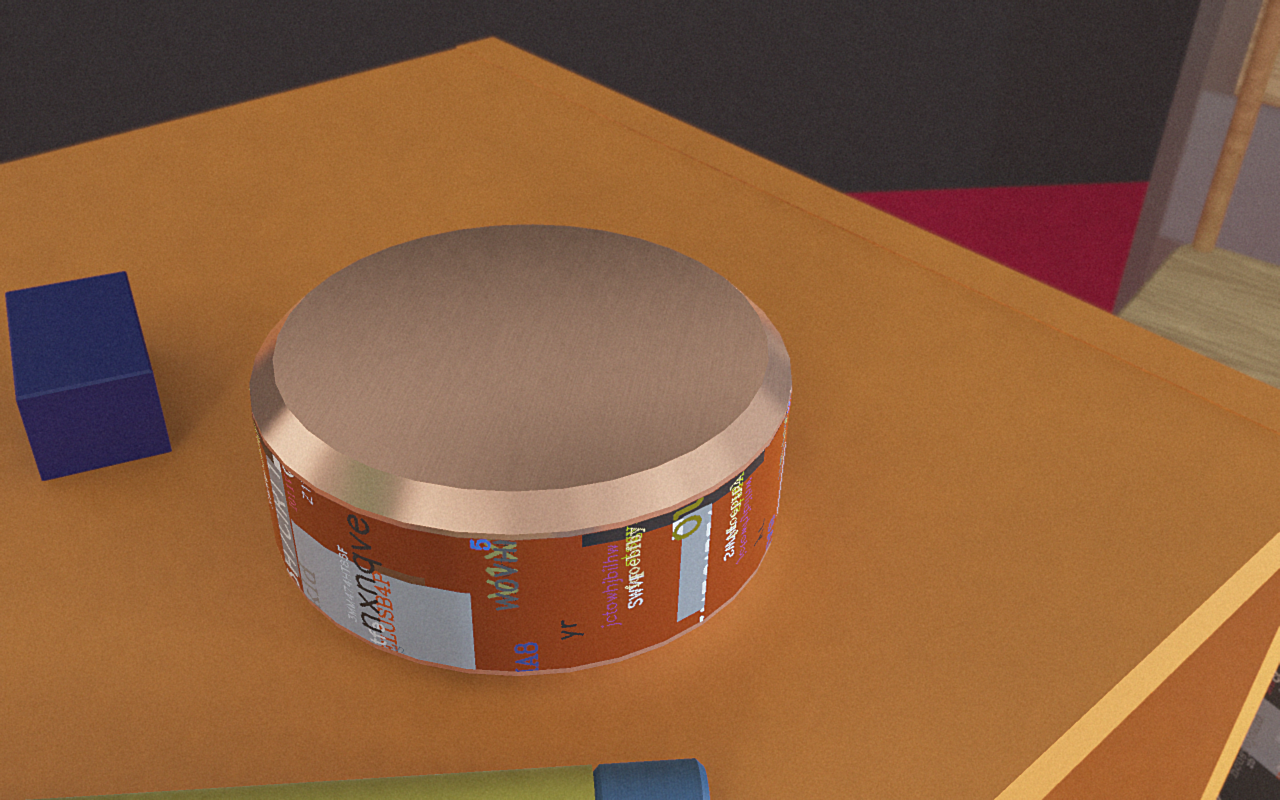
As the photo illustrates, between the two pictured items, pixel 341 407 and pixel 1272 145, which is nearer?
pixel 341 407

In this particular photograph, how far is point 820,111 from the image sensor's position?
269.0 cm

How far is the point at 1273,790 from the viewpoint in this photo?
0.371 m

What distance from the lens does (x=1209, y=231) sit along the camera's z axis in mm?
1621

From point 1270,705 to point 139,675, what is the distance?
0.319 m

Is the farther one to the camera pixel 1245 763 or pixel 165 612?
pixel 1245 763

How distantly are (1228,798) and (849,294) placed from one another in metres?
0.228

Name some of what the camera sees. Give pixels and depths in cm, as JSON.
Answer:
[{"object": "can", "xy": [522, 446], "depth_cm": 17.2}]

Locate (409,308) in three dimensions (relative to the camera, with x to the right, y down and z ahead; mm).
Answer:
(-37, -15, 202)

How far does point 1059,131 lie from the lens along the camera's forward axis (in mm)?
2798

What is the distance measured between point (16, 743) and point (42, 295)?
9.6cm

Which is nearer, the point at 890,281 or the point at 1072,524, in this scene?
the point at 1072,524

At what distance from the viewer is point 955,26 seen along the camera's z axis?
103.18 inches

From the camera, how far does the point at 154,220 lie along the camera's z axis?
0.299 meters

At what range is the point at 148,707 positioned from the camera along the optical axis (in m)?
0.177

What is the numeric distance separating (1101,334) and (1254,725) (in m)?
0.173

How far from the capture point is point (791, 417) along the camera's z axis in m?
0.240

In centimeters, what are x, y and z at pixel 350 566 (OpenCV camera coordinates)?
(-4.1, 2.3, 17.5)
